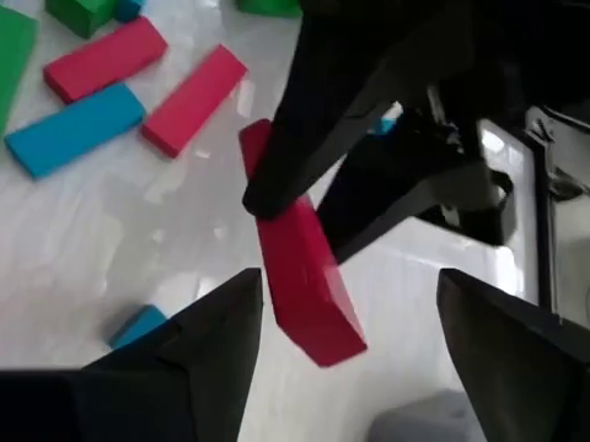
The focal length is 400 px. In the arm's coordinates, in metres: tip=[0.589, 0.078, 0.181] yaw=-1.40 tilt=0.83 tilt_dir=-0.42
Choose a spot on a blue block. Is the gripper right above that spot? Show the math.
Blue block: at (65, 135)
Where the gripper would land: (345, 289)
Offset right in the image: about -0.078 m
Offset up in the image: about 0.095 m
Image right, in the arm's axes = (cos(yaw), sin(yaw)) = (cos(-1.40), sin(-1.40)) = (0.170, -0.985)
Image up, in the arm's axes = (-sin(yaw), cos(yaw)) = (0.985, 0.170)
Move = offset right * image right + offset up * image up = -0.078 * (0.170, -0.985) + 0.095 * (0.985, 0.170) = (0.080, 0.093) m
Target = tip + move = (0.589, 0.078) + (0.080, 0.093) = (0.669, 0.171) m
Length of the move = sqrt(0.080^2 + 0.093^2) = 0.123 m
Lined up (within 0.02 m)? 0.123 >= 0.02, so no
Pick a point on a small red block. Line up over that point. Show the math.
Small red block: at (92, 68)
Where the gripper would land: (345, 289)
Offset right in the image: about -0.072 m
Offset up in the image: about 0.141 m
Image right, in the arm's axes = (cos(yaw), sin(yaw)) = (cos(-1.40), sin(-1.40)) = (0.170, -0.985)
Image up, in the arm's axes = (-sin(yaw), cos(yaw)) = (0.985, 0.170)
Move = offset right * image right + offset up * image up = -0.072 * (0.170, -0.985) + 0.141 * (0.985, 0.170) = (0.127, 0.095) m
Target = tip + move = (0.589, 0.078) + (0.127, 0.095) = (0.716, 0.173) m
Length of the move = sqrt(0.127^2 + 0.095^2) = 0.159 m
Lined up to begin with (within 0.02 m)? 0.159 >= 0.02, so no
